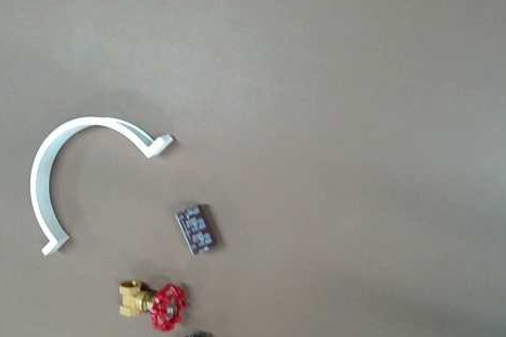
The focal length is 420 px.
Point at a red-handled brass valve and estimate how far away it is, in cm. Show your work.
Position in the image: (165, 304)
Edge pixels: (122, 303), (183, 309)
Span in pixels = sqrt((183 - 122)**2 + (309 - 303)**2) = 61 px
Actual span ~ 6.9 cm
Distance from the camera = focal length * actual span / span in pixels = 420 * 6.9 / 61 = 47.5 cm
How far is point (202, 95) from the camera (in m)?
0.426
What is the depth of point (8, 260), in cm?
52.2
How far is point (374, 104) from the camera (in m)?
0.392
